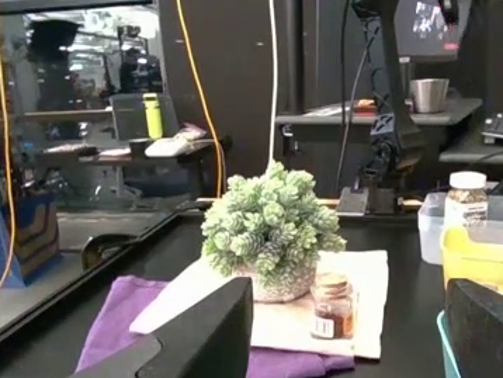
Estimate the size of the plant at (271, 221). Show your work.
Real span ≈ 12.9 cm
Endpoints: (206, 258), (315, 197)
Apparent span = sqrt((315 - 206)^2 + (258 - 197)^2) = 125 px
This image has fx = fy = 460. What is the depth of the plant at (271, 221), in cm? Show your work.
Distance from the camera = focal length * real span / apparent span = 460 * 12.9 / 125 = 47.5 cm
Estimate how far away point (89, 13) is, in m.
3.298
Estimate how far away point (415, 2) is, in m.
1.256
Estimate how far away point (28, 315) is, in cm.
49.4
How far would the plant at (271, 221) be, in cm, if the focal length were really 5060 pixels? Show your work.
Distance from the camera = focal length * real span / apparent span = 5060 * 12.9 / 125 = 522.2 cm
